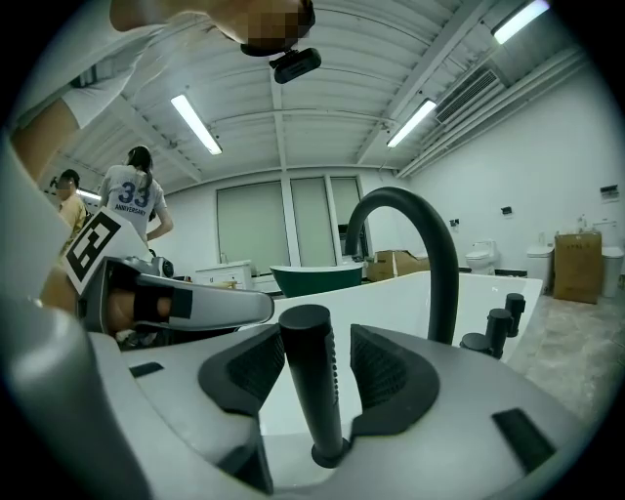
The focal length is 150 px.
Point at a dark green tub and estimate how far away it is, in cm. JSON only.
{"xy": [312, 276], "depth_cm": 165.7}
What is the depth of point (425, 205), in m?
0.110
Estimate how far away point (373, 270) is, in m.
2.650
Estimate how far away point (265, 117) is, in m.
1.727
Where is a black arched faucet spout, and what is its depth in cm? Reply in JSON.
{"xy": [444, 259], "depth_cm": 9.6}
